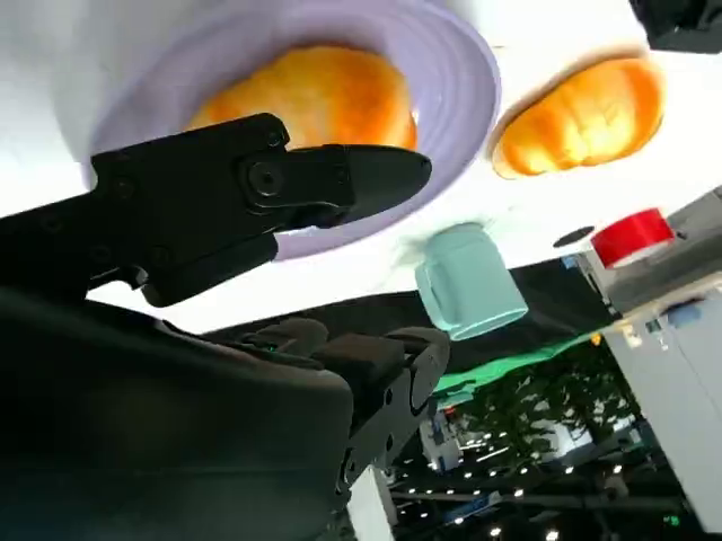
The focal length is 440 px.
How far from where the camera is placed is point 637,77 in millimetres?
249

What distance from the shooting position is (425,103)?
22.9 cm

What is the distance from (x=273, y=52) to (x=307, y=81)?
0.024 m

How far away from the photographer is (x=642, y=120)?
0.831 ft

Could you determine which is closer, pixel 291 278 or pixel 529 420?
pixel 291 278

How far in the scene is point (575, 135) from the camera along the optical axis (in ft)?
0.846

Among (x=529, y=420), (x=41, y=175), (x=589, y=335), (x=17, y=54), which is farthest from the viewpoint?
(x=529, y=420)

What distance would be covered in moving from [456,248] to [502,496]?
5476 mm

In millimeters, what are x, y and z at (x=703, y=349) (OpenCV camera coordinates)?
(1351, 299, 1727)

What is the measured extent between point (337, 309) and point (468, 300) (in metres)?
0.560

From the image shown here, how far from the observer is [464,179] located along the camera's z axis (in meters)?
0.339

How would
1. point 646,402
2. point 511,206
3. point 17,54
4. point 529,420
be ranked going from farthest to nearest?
point 529,420 > point 646,402 > point 511,206 > point 17,54

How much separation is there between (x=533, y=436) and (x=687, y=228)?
2753 mm

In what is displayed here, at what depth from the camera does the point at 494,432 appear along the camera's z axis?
157.49 inches

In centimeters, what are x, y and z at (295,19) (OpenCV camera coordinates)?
(-2.5, -9.5, 16.3)

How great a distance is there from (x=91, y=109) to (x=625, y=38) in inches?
10.71

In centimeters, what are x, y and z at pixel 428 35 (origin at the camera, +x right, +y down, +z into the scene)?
(2.7, -9.9, 18.1)

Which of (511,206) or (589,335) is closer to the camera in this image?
(511,206)

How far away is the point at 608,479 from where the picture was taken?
450.1 cm

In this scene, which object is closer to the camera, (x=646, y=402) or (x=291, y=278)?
(x=291, y=278)

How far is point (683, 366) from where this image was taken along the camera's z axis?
1.819 meters

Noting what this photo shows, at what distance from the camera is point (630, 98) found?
24.8cm

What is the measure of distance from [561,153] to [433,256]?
0.567 feet
